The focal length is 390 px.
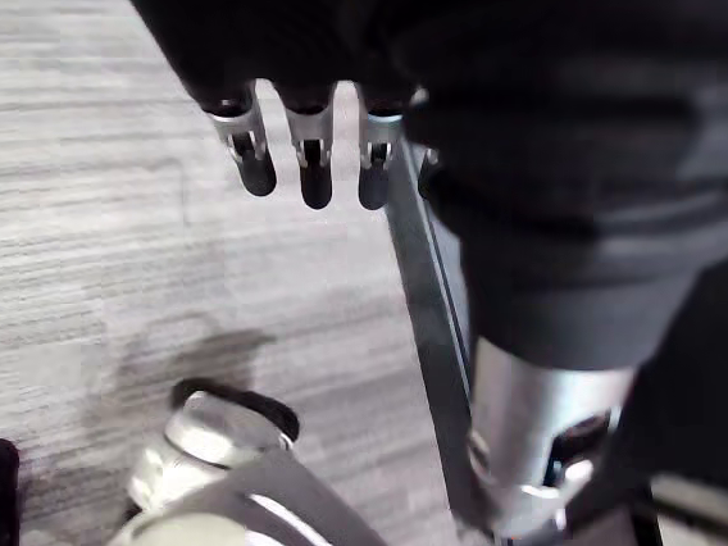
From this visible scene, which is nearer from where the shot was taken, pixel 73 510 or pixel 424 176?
pixel 424 176

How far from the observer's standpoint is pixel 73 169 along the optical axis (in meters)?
0.553

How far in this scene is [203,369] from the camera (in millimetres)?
544

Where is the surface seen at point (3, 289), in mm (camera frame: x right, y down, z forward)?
(-471, 21, 497)

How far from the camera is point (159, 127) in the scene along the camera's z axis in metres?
0.602

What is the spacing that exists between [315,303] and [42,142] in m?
0.445

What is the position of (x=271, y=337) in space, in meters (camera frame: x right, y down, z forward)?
(-0.141, 0.099, 0.580)

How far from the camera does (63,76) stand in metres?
0.576

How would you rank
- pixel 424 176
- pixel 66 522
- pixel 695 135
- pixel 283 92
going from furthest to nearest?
pixel 66 522
pixel 283 92
pixel 424 176
pixel 695 135

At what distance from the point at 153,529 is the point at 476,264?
18.0cm

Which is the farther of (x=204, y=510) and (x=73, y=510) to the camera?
(x=73, y=510)

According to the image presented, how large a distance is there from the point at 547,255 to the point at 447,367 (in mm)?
501

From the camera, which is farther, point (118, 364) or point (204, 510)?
point (118, 364)

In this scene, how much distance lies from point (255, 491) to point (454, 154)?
202 millimetres

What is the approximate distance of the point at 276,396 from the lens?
1.849ft

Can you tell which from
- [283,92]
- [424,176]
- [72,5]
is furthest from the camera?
[72,5]

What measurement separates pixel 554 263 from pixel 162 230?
60.8 centimetres

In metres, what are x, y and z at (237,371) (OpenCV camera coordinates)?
(-0.185, 0.144, 0.557)

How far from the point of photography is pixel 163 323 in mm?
543

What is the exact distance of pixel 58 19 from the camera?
1.941ft

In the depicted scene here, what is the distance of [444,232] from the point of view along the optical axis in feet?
1.767

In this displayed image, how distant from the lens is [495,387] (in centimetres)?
8.2
